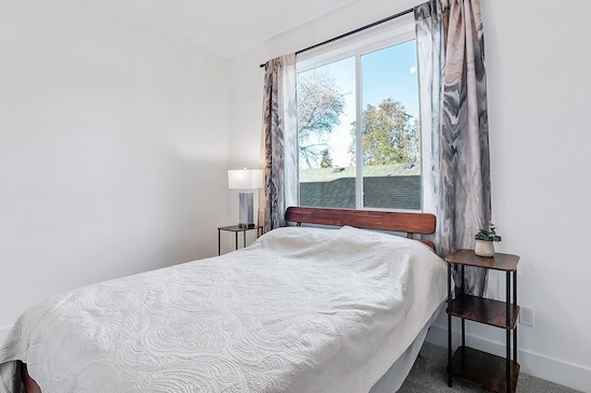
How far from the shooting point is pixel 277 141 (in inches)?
125

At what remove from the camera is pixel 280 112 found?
10.4ft

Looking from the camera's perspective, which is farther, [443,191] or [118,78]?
[118,78]

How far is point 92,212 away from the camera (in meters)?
2.69

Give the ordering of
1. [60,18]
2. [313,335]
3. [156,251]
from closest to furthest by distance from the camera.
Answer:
[313,335], [60,18], [156,251]

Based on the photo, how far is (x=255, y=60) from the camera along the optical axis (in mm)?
3554

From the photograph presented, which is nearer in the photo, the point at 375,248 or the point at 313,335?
the point at 313,335

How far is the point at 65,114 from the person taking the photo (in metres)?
2.51

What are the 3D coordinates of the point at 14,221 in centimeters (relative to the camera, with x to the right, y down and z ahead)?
(-213, 19, 228)

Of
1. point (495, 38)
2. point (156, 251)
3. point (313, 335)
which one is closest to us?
point (313, 335)

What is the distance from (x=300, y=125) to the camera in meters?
3.31

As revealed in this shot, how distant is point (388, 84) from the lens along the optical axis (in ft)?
8.89

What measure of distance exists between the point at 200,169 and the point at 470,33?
2771 millimetres

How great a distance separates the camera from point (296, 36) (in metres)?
3.15

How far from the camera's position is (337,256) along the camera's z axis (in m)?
2.25

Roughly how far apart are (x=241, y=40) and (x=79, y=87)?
1.66m

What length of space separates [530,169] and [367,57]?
5.12 ft

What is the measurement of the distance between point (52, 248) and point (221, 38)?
8.40ft

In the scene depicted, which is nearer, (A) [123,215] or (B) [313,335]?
(B) [313,335]

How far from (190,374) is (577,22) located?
2589 mm

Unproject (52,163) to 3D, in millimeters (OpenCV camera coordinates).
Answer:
(-1976, -271, 2445)

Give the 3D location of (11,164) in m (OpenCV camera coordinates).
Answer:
(-2.14, -0.24, 2.25)

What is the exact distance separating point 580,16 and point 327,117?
182 centimetres
